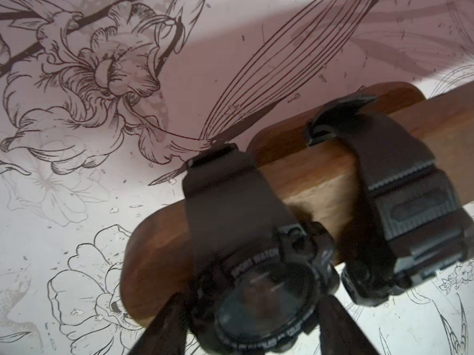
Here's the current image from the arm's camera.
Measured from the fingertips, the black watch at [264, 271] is 25 mm away.
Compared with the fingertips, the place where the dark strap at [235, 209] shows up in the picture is higher.
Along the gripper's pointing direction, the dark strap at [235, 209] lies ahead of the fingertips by 7 mm.
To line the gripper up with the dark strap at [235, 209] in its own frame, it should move 7 mm to the left and 35 mm up.
